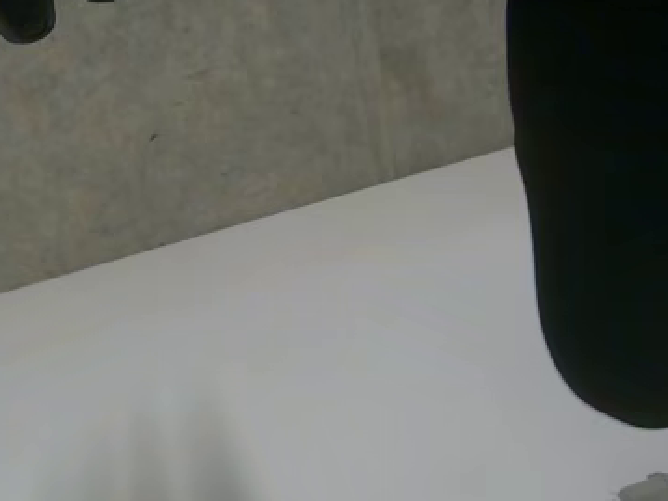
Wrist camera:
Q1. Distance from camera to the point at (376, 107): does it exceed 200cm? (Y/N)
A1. N

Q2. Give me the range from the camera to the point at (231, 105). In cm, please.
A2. 66cm

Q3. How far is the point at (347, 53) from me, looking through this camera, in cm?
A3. 67cm

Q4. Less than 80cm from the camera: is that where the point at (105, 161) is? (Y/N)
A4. Y

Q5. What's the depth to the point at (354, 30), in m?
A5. 0.67m

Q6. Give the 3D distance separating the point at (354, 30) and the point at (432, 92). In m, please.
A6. 0.10m

